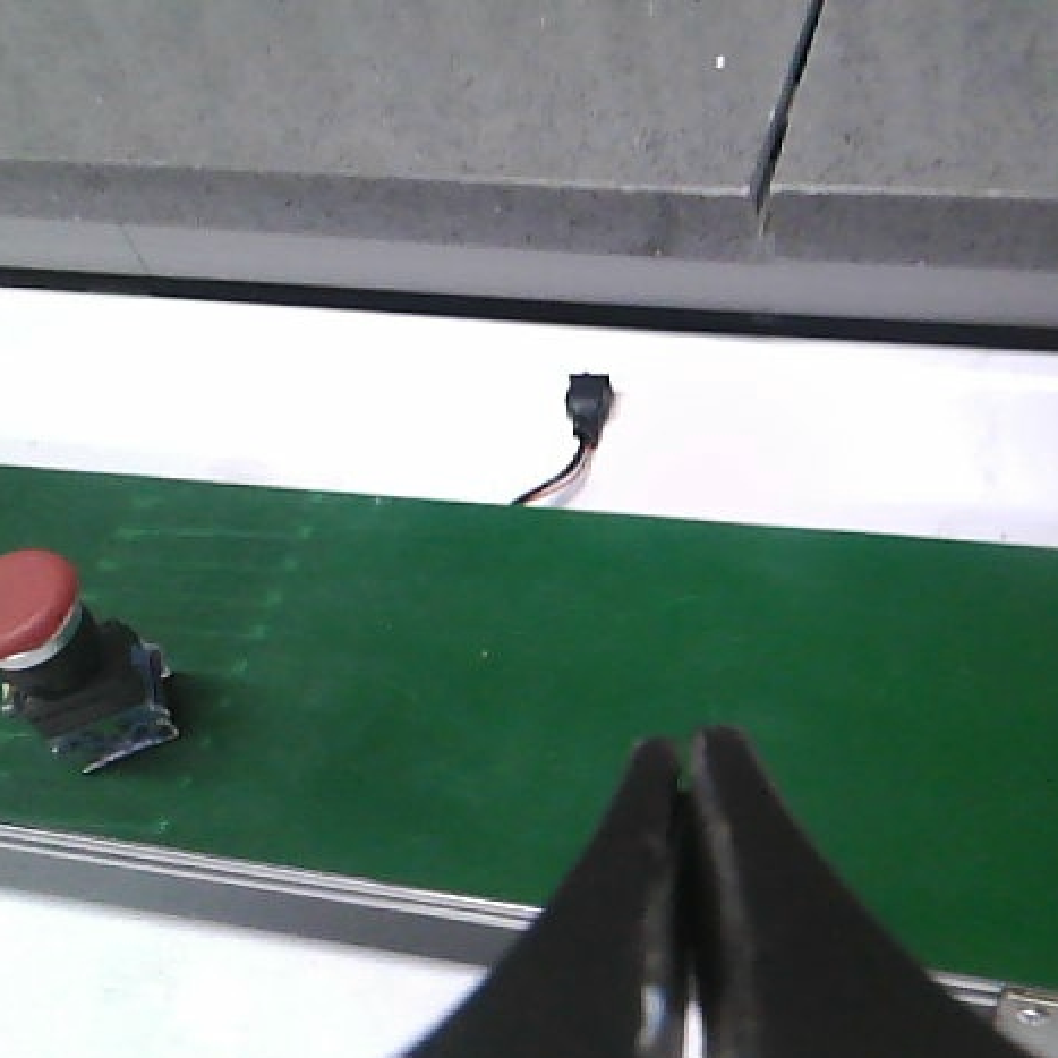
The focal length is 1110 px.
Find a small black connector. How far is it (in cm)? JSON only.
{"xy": [590, 395], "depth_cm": 52.0}
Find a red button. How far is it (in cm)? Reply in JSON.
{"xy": [16, 599], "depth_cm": 30.9}
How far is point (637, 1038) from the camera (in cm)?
6.5
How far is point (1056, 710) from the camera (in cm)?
33.6
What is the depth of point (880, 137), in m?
0.490
